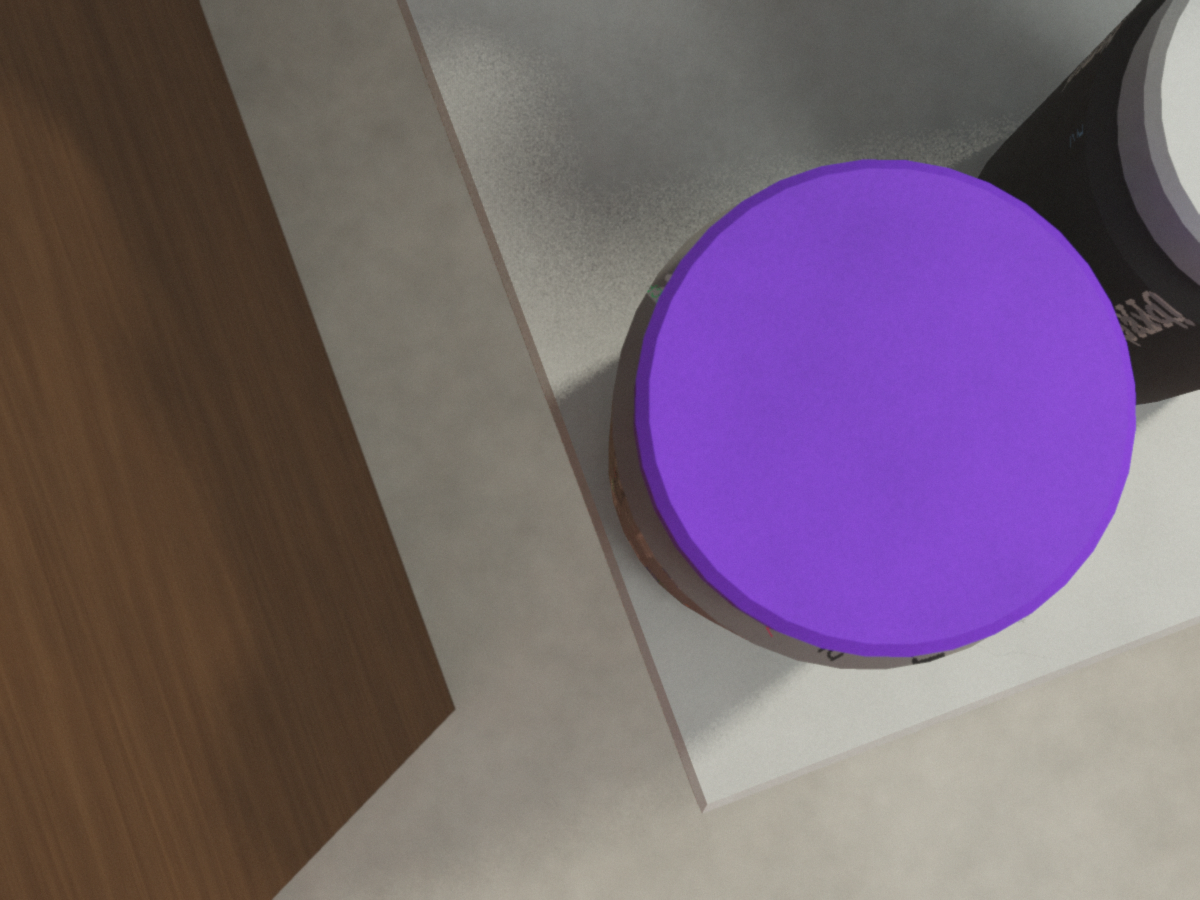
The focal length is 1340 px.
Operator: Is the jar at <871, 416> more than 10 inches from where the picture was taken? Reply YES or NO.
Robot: NO.
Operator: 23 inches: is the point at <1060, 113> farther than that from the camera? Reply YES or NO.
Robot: NO.
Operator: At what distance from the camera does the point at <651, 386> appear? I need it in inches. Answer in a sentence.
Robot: The z-distance from the camera to the point at <651, 386> is 7.9 inches.
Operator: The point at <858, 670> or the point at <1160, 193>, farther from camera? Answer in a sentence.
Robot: In terms of distance to the camera, between the point at <858, 670> and the point at <1160, 193> the larger belongs to the point at <858, 670>.
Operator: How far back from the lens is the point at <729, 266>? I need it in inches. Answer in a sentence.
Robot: From the lens, the point at <729, 266> is about 8.0 inches away.
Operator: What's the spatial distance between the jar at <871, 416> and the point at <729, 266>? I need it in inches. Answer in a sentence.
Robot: The distance of the jar at <871, 416> from the point at <729, 266> is about 1.2 inches.
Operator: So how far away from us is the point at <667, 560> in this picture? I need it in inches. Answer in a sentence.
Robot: The point at <667, 560> is at a depth of 8.5 inches.
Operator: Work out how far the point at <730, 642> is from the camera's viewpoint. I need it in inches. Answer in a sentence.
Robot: The range from the camera to the point at <730, 642> is 12.3 inches.
